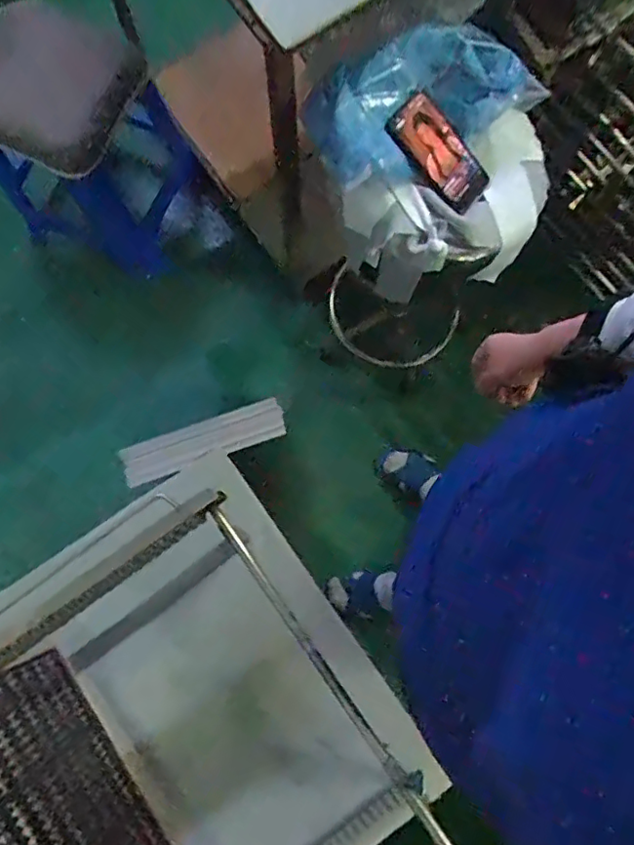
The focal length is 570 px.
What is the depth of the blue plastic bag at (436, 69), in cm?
79.0
